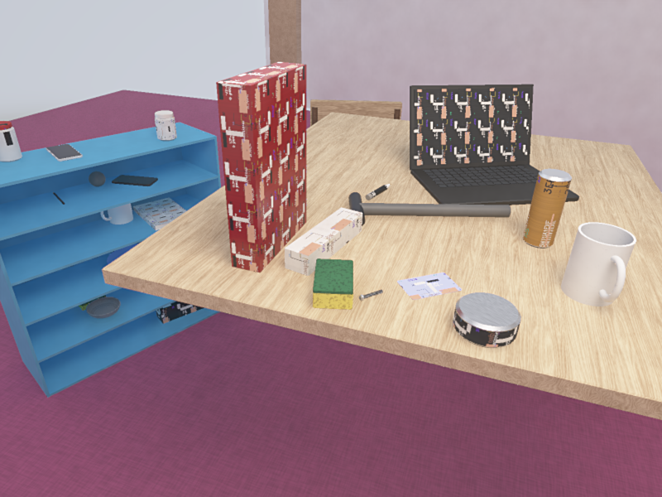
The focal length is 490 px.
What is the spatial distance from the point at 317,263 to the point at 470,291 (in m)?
0.239

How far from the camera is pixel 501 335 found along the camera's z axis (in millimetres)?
622

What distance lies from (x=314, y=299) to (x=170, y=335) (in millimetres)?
1540

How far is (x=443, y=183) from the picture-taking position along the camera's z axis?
1.111 metres

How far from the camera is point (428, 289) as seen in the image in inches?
29.57

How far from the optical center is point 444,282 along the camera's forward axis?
30.26 inches

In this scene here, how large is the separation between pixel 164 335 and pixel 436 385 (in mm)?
1129

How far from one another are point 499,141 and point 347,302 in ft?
2.429

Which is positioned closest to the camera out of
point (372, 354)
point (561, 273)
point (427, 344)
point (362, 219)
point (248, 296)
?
point (427, 344)

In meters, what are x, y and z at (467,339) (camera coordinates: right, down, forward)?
(0.179, 0.119, 0.642)

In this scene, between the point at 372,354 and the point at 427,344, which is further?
the point at 372,354

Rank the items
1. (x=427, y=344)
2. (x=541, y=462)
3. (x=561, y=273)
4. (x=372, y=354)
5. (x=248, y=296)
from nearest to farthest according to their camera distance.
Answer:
(x=427, y=344) < (x=248, y=296) < (x=561, y=273) < (x=541, y=462) < (x=372, y=354)

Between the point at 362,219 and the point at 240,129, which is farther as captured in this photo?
the point at 362,219

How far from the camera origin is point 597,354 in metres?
0.630

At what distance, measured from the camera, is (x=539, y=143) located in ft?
4.737

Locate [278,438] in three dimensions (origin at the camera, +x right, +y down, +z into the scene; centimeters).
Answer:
(-17.5, 63.2, 162.3)

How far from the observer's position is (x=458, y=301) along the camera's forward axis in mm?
666

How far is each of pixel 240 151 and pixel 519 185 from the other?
0.697 m

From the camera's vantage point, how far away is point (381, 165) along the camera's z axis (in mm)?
1243

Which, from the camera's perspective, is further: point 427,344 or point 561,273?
point 561,273

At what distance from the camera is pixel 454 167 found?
47.45 inches

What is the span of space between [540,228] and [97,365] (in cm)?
170.7

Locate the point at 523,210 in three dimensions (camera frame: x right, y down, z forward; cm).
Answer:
(40.2, -7.9, 101.9)
